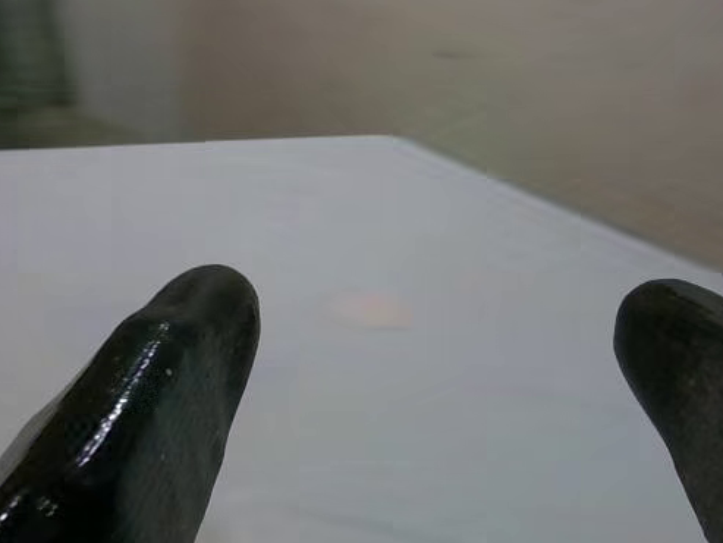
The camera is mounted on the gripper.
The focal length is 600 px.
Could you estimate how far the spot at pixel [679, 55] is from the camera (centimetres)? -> I'd estimate 77.7 centimetres.
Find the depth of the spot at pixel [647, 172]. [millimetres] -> That's 828 millimetres.
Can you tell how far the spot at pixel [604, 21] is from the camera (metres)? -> 0.823 metres from the camera.
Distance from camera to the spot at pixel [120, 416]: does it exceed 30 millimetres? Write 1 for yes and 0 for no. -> 1
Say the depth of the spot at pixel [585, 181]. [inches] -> The camera is 35.0 inches from the spot at pixel [585, 181].
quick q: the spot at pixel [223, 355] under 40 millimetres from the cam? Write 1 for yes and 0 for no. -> 0
